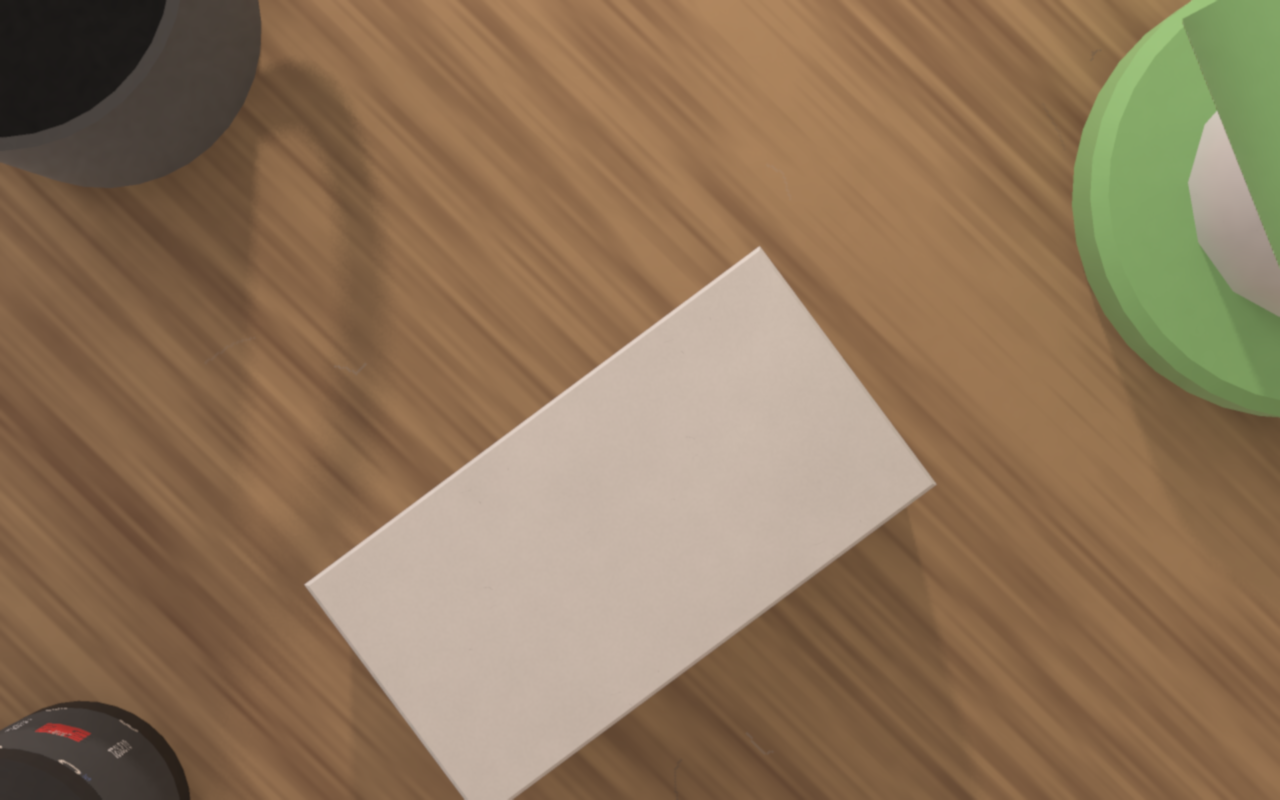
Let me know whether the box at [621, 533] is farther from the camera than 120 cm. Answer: nope
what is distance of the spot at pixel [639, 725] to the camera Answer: 67.2 cm
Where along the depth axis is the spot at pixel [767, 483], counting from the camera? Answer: 58.0 cm
